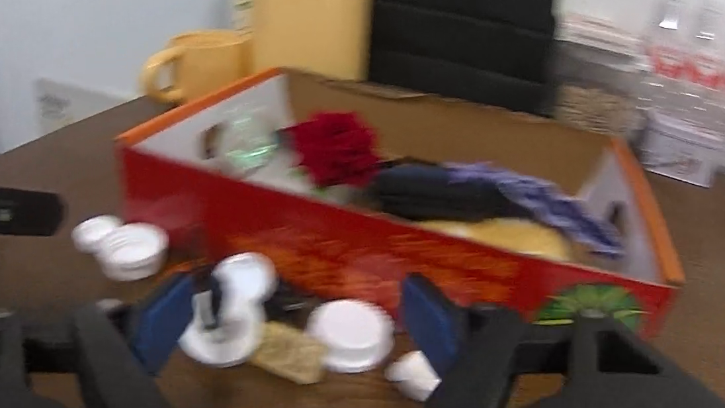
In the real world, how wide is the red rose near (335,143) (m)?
I'd estimate 0.049 m.

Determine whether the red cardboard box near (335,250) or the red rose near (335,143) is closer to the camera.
Should be the red cardboard box.

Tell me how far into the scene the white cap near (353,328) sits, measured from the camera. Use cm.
Roughly 23.6 cm from the viewpoint.

